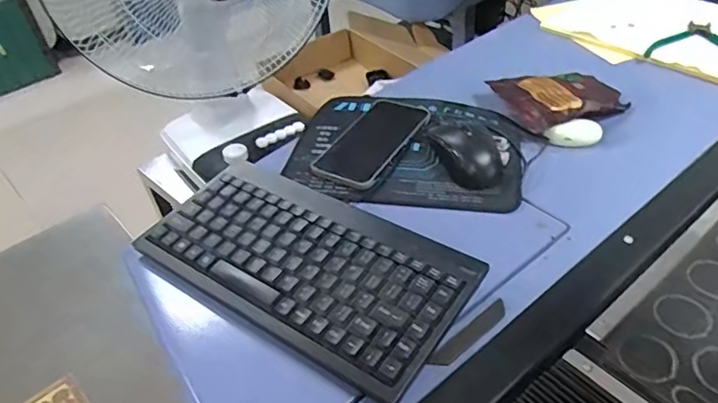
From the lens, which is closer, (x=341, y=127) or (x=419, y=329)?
(x=419, y=329)

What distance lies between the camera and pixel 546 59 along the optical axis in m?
0.77

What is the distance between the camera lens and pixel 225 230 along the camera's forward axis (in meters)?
0.51

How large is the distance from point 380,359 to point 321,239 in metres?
0.13

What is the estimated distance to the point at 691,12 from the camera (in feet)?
2.70

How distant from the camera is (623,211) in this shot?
0.53 metres

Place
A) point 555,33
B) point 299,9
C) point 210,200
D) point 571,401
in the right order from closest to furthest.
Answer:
1. point 571,401
2. point 210,200
3. point 555,33
4. point 299,9

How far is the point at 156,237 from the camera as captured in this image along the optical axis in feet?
1.69

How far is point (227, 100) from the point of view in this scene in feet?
3.49

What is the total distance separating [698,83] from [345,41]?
909mm

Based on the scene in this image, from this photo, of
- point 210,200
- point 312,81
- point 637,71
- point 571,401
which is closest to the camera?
point 571,401

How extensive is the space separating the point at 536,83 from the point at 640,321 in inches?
14.70

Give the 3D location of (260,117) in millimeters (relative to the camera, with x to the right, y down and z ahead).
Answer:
(-202, -173, 1120)

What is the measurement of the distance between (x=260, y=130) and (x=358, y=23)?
1.383ft

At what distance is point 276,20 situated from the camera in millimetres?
1009

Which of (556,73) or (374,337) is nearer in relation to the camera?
(374,337)

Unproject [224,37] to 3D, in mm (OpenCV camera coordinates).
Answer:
(-243, -296, 982)

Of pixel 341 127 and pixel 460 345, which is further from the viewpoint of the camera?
pixel 341 127

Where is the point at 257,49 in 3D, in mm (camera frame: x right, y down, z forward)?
(-194, -291, 1044)

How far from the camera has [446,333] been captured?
1.399ft

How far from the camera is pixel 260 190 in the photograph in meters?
0.54

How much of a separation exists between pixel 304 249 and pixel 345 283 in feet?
0.18

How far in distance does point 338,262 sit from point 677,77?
1.768 ft
